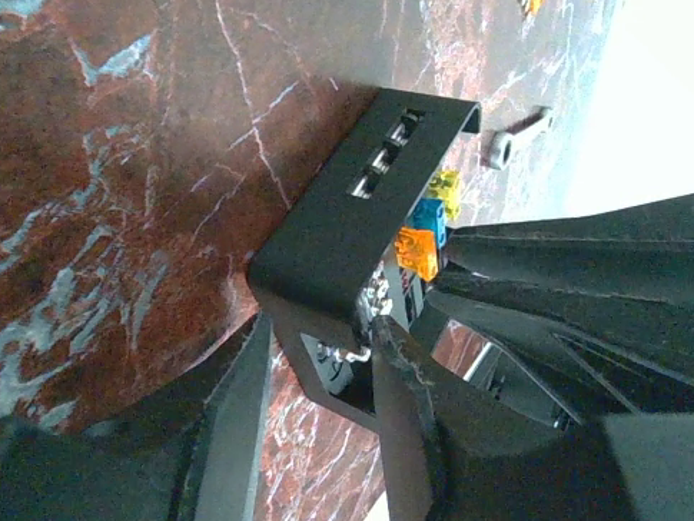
pixel (6, 259) camera depth - 0.09 m.
dist pixel (6, 259) to pixel (246, 112) - 0.06 m.
pixel (246, 112) camera distance - 0.13 m.
pixel (374, 179) behind pixel (119, 155) (depth) - 0.06 m.
measured depth of pixel (259, 242) - 0.15 m.
sensor-to-pixel (437, 242) distance - 0.17 m.
